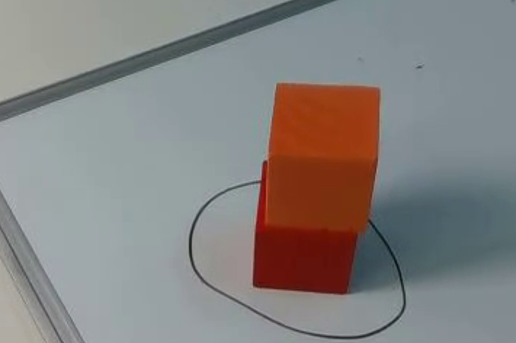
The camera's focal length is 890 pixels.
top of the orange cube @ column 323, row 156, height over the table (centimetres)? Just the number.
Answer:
10.7
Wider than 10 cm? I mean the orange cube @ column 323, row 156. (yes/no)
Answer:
No.
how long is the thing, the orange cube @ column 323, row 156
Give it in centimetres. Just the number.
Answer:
6.7
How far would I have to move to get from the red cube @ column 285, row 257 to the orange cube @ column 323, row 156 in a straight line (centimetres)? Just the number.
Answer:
7.3
